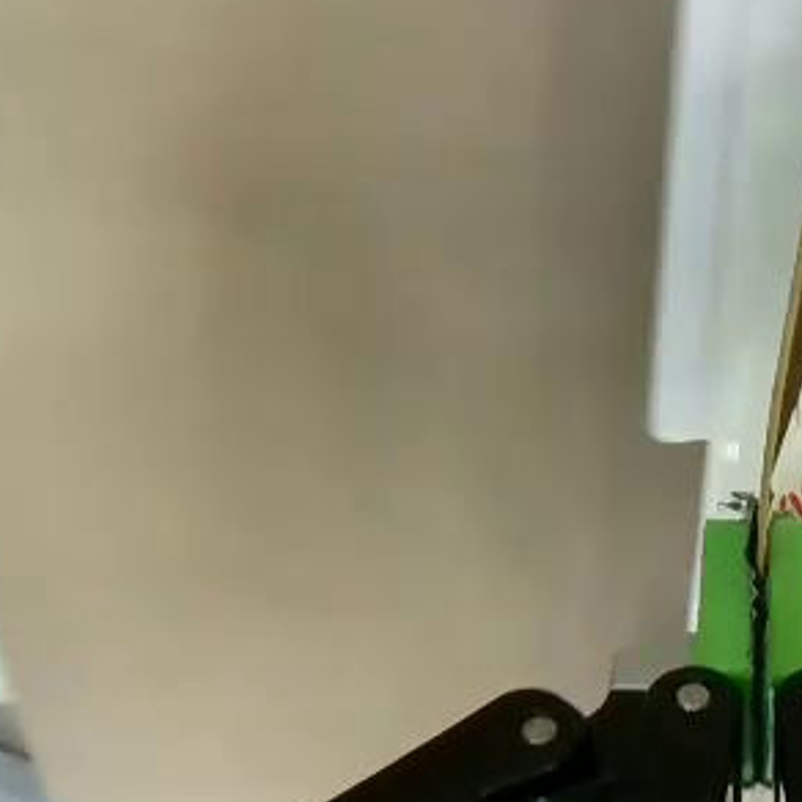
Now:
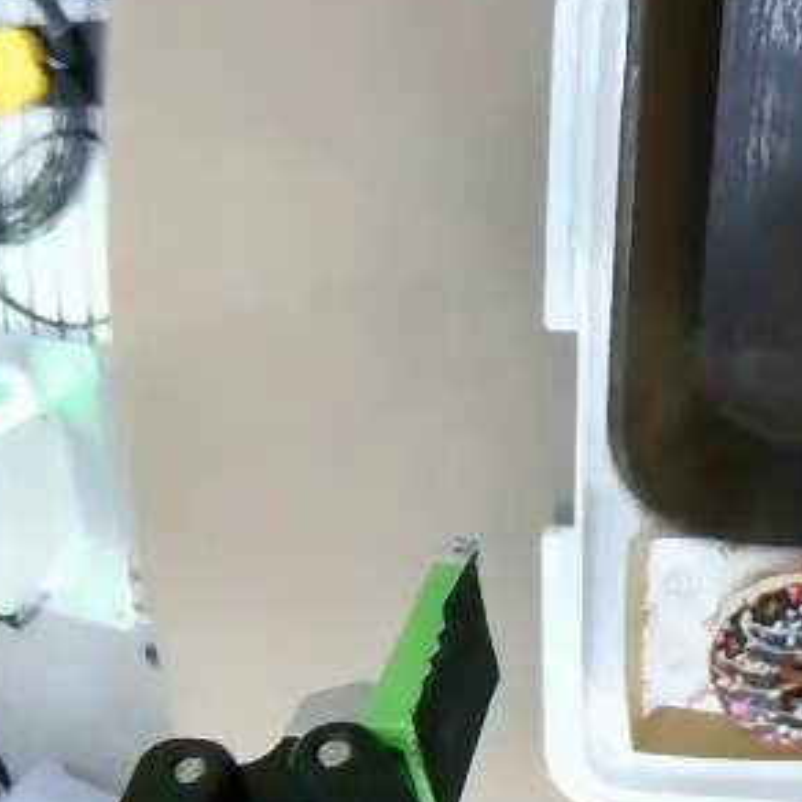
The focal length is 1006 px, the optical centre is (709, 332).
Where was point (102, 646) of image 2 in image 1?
hidden
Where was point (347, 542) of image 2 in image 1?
[298, 710]
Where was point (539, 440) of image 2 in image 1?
[603, 591]
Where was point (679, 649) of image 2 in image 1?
out of view
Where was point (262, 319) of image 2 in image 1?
[142, 390]
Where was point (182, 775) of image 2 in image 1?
on the gripper
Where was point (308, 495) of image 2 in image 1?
[235, 646]
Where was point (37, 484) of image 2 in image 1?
out of view
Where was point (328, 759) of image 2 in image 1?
on the gripper
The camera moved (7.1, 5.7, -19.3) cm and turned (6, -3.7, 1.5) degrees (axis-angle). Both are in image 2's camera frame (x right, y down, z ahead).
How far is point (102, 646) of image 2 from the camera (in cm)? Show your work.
Same point in image 1: hidden, so can't triangulate
Estimated depth: about 152.6 cm
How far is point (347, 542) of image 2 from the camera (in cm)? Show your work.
Same point in image 1: (298, 710)
Lens distortion: too large to triangulate
Estimated depth: about 49.8 cm
